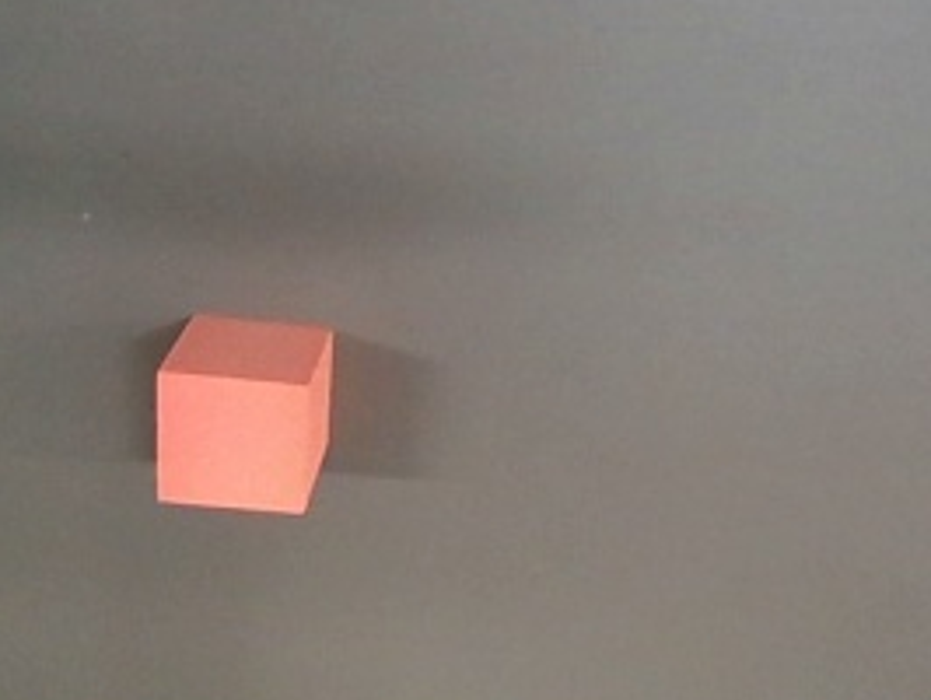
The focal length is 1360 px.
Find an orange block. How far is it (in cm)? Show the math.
Pixel: (239, 383)
Edge pixels: (234, 505), (250, 324)
Size in the image = √((250 − 234)² + (505 − 324)²) = 182 px
True size ≈ 7.8 cm
Distance = focal length × true size / size in the image = 1360 × 7.8 / 182 = 58.3 cm
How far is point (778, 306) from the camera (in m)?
0.603
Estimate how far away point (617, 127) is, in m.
0.574
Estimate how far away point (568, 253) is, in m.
0.594
